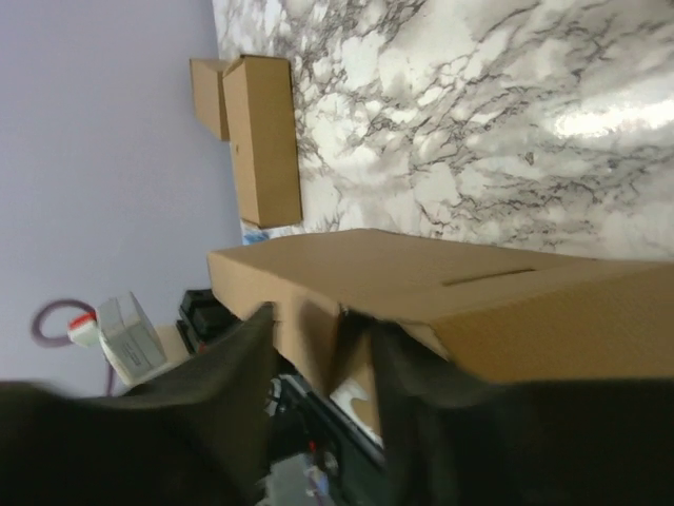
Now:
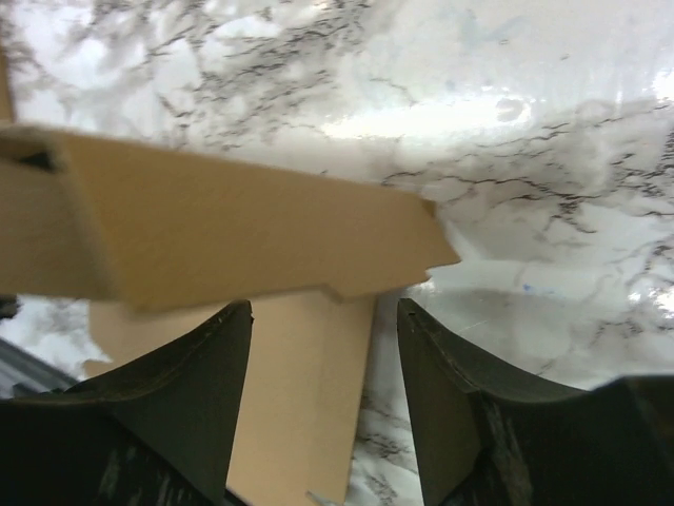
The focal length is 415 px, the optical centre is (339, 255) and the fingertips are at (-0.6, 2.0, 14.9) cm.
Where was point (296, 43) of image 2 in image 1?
[558, 190]
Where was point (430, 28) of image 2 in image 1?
out of view
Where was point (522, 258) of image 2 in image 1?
out of view
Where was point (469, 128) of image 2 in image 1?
out of view
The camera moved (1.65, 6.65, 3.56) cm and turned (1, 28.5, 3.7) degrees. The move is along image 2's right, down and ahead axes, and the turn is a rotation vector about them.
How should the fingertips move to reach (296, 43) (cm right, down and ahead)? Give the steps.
Match in image 1: (558, 190)
Lens distortion: small
Corrected for the turn = (558, 190) rotated by (-1, -28.5, -3.7) degrees = (330, 198)
Shift in y = 198 - 43 = 155 px
Pixels from centre = 198 - 255 = -57 px
Depth = (focal length * move down - pixels from centre * move ahead) / shift = (415 * 6.65 - (-57) * 3.56) / 155 = (2759.75 - (-202.92)) / 155 = 2962.67 / 155 = 19.1 cm
Right of the camera = (x - centre x) * depth / focal length = (296 - 339) * 19.1 / 415 = -2.0 cm
Down from the camera = (y - centre y) * depth / focal length = (43 - 255) * 19.1 / 415 = -9.8 cm
From the fingertips = (right, down, depth) - fingertips = (-2.0, -9.8, 19.1) - (-0.6, 2.0, 14.9) = (-1.4, -11.8, 4.2) cm
Is that point where the fingertips would close? no
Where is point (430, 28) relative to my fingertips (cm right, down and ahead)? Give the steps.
Match in image 1: out of view, so can't triangulate
Estimated depth: about 15.5 cm
Right of the camera = (x - centre x) * depth / focal length = (430 - 339) * 15.5 / 415 = 3.4 cm
Down from the camera = (y - centre y) * depth / focal length = (28 - 255) * 15.5 / 415 = -8.5 cm
From the fingertips = (right, down, depth) - fingertips = (3.4, -8.5, 15.5) - (-0.6, 2.0, 14.9) = (4.0, -10.5, 0.6) cm
Is that point where the fingertips would close? no
